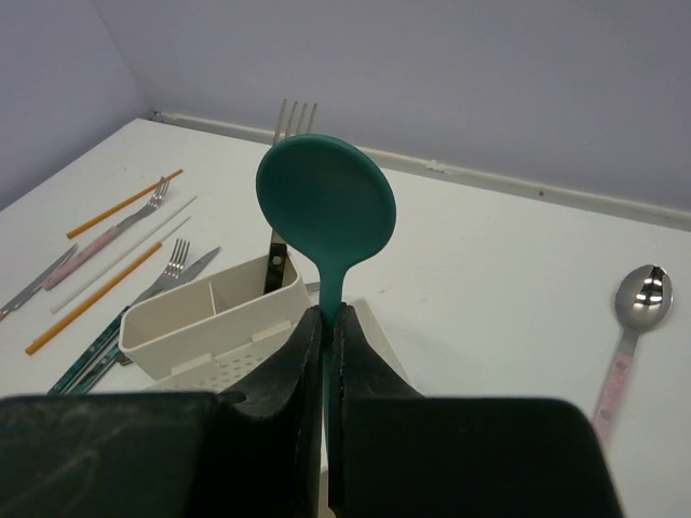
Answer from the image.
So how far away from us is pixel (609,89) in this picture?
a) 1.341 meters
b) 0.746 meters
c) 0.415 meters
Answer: c
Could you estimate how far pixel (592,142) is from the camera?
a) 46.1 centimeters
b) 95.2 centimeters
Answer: a
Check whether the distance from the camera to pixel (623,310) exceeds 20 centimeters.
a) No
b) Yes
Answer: b
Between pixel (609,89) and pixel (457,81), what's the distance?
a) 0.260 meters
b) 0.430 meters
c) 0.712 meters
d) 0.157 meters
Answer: d
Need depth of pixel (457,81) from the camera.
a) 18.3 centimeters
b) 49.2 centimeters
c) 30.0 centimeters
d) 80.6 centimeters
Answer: b
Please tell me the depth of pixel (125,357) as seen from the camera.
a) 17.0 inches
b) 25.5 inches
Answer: a
